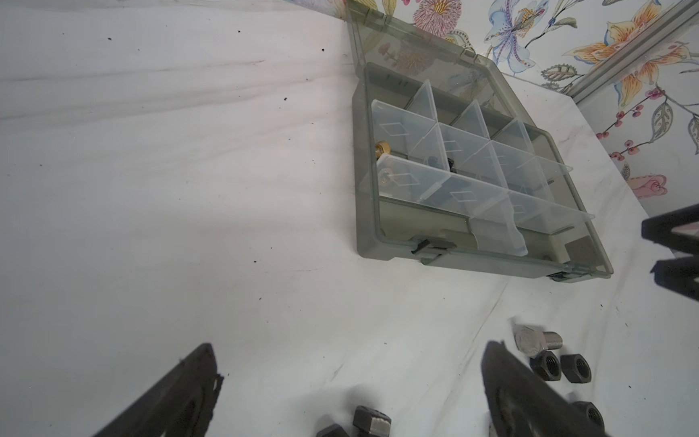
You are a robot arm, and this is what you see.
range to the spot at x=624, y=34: 53.8 cm
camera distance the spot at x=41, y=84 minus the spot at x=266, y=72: -9.0 cm
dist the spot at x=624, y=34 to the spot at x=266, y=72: 73.7 cm
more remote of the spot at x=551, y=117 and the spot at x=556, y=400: the spot at x=551, y=117
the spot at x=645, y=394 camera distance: 30.8 cm
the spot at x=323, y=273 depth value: 22.1 cm
